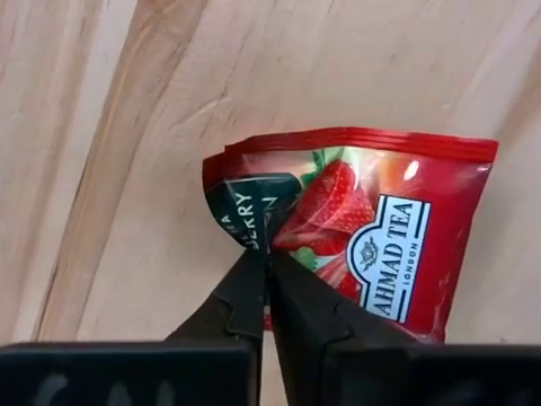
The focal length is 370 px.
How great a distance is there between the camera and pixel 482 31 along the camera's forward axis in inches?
3.14

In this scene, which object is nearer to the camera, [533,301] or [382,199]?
[382,199]

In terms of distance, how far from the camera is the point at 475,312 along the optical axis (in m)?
0.10

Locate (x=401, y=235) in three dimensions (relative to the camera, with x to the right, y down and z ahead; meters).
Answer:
(0.028, 0.007, 0.082)

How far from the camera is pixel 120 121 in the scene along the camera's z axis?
0.08 m

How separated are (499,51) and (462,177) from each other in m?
0.03

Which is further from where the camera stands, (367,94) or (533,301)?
(533,301)

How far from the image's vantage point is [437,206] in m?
0.08

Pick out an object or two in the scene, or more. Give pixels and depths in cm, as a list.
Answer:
- dark green label (253, 230): 8.4 cm

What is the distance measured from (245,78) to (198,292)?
5.4 cm

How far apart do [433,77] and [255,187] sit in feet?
0.15

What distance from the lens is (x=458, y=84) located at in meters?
0.08

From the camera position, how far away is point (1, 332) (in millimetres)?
93

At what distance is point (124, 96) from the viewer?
0.08 meters

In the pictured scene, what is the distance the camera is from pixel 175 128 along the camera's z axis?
80 millimetres

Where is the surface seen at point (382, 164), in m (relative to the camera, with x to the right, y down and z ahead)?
(0.023, -0.008, 0.079)

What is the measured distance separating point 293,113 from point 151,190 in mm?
37
